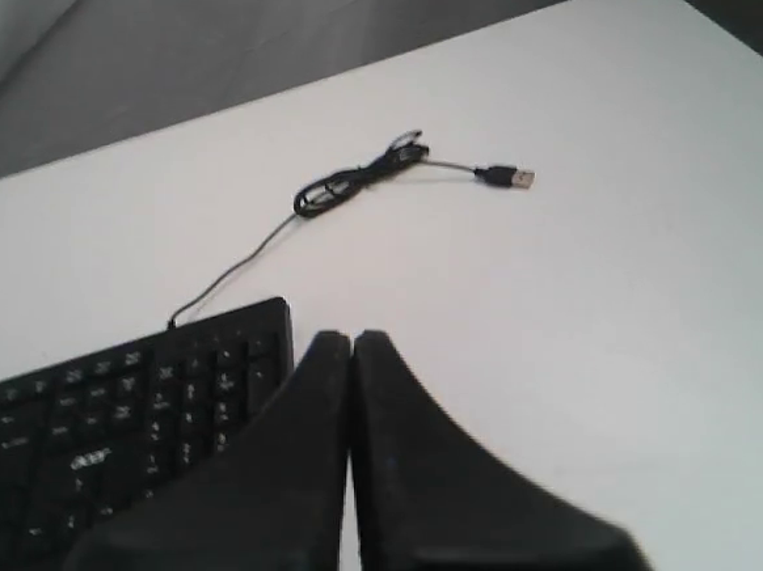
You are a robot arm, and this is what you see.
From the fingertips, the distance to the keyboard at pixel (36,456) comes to 31 centimetres.
